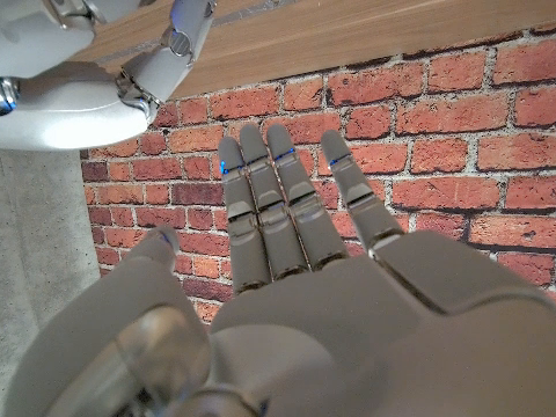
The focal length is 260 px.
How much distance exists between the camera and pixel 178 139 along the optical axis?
2.303ft

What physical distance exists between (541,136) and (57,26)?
26.58 inches

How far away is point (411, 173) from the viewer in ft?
1.81

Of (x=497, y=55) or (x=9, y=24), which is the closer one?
(x=9, y=24)

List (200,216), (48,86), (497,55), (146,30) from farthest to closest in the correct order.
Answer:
(200,216) → (497,55) → (146,30) → (48,86)

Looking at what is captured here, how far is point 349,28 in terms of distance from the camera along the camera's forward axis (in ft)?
1.32

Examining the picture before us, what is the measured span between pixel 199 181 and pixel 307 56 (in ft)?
1.30

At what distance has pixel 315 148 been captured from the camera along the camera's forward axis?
1.962 ft

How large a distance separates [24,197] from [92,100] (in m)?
0.90

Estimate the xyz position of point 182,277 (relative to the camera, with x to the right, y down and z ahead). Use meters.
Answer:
(-0.300, 0.198, 0.781)

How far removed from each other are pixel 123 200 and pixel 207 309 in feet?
1.38

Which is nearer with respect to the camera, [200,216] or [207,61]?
[207,61]

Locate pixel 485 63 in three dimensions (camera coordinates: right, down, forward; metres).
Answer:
(0.369, -0.238, 0.492)

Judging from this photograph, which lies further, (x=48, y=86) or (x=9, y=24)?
(x=48, y=86)

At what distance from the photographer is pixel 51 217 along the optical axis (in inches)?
31.66

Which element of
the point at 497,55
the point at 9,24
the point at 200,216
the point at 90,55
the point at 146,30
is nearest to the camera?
the point at 9,24

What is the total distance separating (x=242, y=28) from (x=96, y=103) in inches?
11.31

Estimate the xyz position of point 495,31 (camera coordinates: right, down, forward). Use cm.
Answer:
(36.1, -27.1, 46.4)

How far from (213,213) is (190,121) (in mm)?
237

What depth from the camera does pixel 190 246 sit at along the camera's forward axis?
29.57 inches

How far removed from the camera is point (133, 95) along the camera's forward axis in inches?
6.50

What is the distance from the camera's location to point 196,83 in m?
0.58

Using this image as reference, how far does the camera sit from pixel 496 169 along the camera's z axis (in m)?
0.51
